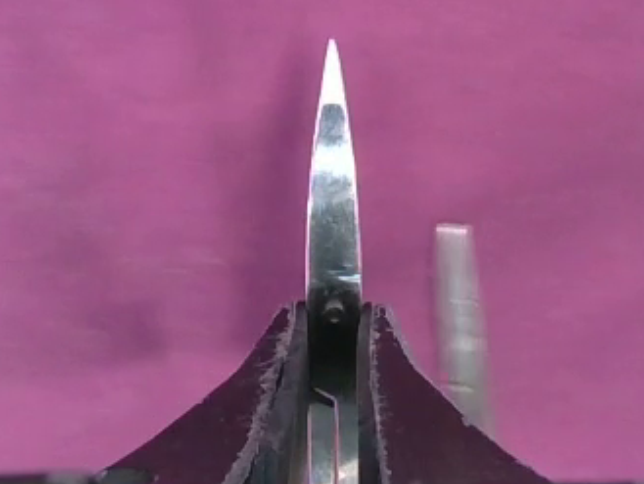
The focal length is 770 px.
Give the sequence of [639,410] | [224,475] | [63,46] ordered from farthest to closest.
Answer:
1. [639,410]
2. [63,46]
3. [224,475]

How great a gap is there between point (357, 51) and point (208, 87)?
30 millimetres

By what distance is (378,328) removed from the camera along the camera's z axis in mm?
130

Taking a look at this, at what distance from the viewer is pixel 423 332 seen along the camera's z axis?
0.596 ft

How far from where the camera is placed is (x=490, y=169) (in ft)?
0.54

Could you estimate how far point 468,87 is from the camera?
0.15 meters

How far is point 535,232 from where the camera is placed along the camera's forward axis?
0.567ft

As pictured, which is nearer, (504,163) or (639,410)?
(504,163)

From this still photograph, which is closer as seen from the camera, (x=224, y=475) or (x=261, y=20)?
(x=224, y=475)

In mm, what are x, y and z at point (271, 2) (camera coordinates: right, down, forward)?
(-10, -45, 142)

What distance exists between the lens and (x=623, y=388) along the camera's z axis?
0.20m

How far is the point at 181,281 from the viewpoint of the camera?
167mm

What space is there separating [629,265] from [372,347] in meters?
0.09

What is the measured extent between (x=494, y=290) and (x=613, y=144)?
1.71 inches

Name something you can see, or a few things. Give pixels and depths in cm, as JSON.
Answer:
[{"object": "slim silver scissors", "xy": [331, 175], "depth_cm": 13.6}]

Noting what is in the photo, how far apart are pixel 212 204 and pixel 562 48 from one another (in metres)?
0.08

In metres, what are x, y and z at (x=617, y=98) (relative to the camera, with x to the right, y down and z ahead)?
(0.064, -0.031, 0.160)

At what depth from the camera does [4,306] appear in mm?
165
